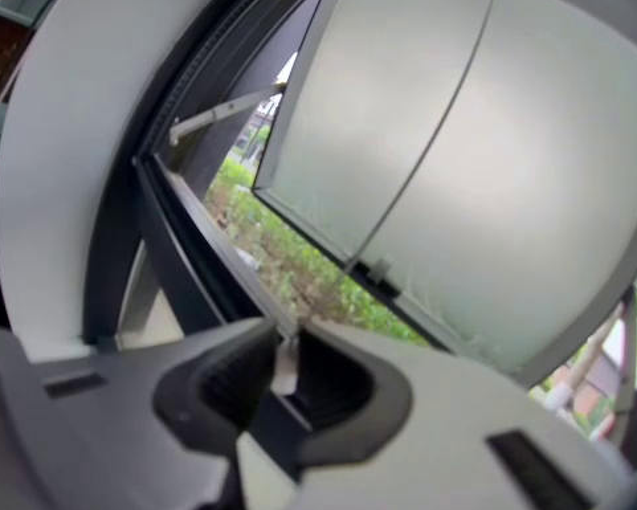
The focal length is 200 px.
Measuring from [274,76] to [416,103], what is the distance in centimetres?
34.9

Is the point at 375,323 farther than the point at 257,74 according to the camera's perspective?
Yes

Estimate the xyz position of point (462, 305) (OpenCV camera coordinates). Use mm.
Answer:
(277, 102, 353)

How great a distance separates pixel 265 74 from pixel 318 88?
13.8 centimetres

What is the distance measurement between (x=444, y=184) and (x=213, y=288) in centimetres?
38.8

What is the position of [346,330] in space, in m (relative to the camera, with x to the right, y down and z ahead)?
(0.015, 0.038, 0.102)

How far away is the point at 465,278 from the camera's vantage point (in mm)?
341

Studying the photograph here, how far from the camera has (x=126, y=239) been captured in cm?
35.2

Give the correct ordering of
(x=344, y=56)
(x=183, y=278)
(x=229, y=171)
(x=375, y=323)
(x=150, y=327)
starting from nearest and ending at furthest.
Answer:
(x=183, y=278) → (x=344, y=56) → (x=150, y=327) → (x=375, y=323) → (x=229, y=171)

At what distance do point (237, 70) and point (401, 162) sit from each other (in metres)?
0.40

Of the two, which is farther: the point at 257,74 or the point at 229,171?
the point at 229,171

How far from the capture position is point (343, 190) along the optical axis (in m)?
0.43

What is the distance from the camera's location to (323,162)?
0.43m

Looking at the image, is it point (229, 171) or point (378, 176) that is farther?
point (229, 171)

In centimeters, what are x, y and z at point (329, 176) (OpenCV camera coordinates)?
(2.8, -17.8, 43.7)

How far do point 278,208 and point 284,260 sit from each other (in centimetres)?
128.1

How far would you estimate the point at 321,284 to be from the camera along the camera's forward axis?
5.421 ft

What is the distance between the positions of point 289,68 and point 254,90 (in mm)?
103

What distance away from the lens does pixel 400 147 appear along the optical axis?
0.34 metres

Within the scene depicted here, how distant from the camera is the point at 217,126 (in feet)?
1.21

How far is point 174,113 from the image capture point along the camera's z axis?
239 mm

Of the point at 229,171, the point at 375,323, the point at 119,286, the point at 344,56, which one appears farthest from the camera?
the point at 229,171

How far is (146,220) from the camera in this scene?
0.22 m
